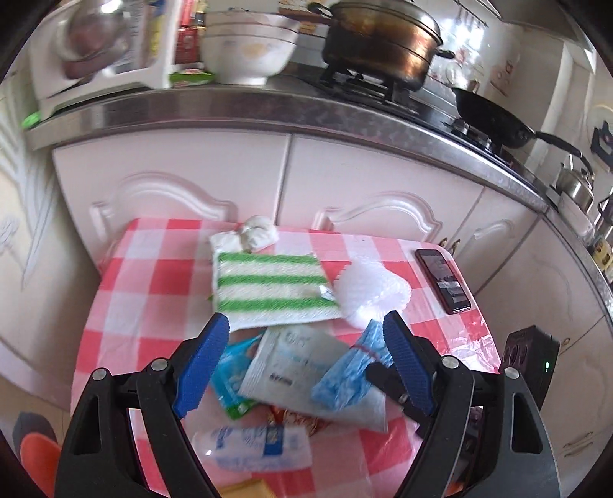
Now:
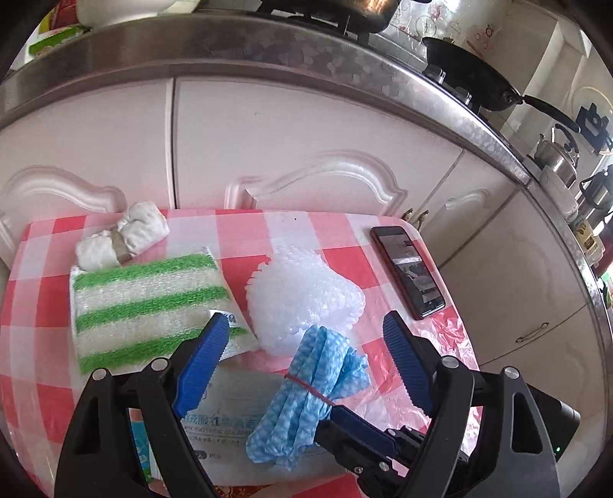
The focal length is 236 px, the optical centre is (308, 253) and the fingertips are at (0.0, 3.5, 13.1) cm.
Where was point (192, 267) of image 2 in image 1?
[305, 262]
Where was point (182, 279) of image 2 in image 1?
[299, 268]
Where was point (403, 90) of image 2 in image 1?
[435, 149]
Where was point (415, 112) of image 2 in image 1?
[444, 163]
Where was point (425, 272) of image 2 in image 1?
[455, 282]
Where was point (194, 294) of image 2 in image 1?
[307, 278]
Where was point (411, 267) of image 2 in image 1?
[445, 277]
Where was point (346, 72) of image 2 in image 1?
[400, 140]
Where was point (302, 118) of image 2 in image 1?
[370, 169]
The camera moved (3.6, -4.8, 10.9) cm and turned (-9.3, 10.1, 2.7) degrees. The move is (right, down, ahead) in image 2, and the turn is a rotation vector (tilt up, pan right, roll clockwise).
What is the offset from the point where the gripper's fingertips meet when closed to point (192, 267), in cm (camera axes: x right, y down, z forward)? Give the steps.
Same point in image 1: (305, 262)
Lens distortion: too large to triangulate
Depth by eye ≈ 16.7 cm
Right of the camera ≈ -9.0 cm
Down from the camera ≈ 1.1 cm
Offset = (right, down, depth) − fingertips = (-9.0, 1.1, 16.7) − (0.0, 3.5, 13.1) = (-9.0, -2.4, 3.6) cm
Would the fingertips close on that exact spot? no
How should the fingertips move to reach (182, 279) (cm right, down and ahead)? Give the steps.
Same point in image 1: (299, 268)
Lens distortion: too large to triangulate
Depth by eye ≈ 15.5 cm
Right of the camera ≈ -9.3 cm
Down from the camera ≈ 1.9 cm
Offset = (right, down, depth) − fingertips = (-9.3, 1.9, 15.5) − (0.0, 3.5, 13.1) = (-9.3, -1.6, 2.4) cm
Would the fingertips close on that exact spot? no
